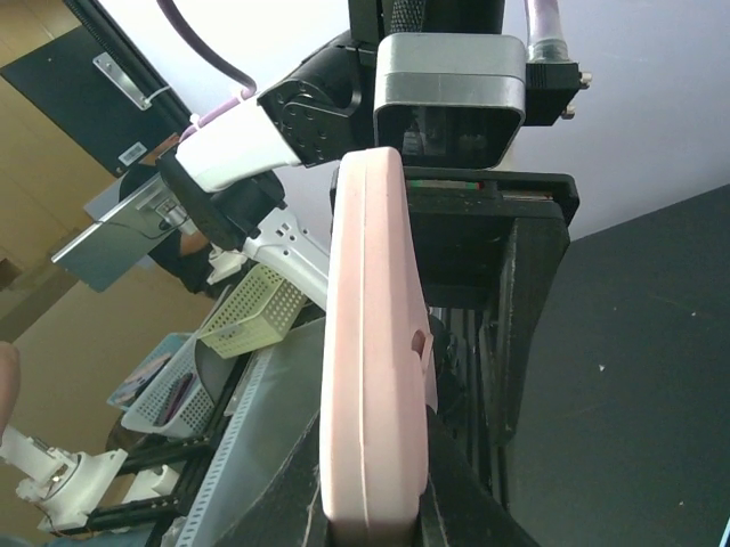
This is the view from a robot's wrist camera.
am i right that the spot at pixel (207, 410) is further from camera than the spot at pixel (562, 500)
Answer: yes
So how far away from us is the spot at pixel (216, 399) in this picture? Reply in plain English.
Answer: Close to 973 millimetres.
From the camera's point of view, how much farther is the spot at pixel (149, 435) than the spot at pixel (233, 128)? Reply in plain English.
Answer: About 742 millimetres.
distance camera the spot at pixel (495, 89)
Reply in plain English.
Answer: 128 millimetres from the camera.
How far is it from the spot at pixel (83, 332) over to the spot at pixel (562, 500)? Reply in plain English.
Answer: Close to 2994 millimetres.
